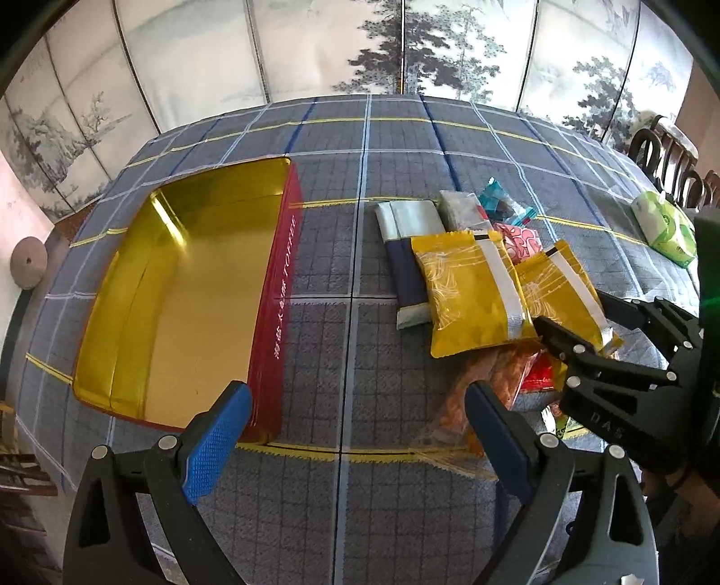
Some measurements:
> Estimate how far from the lens the point at (306, 102) is.
About 42.8 cm.
> What depth does the camera see the red toffee tin near (180, 288) at?
About 22.0 cm.
> Work out whether the point at (285, 456) or the point at (293, 270) is the more distant one.
The point at (293, 270).
> Say the depth of the point at (462, 362).
About 17.8 cm.
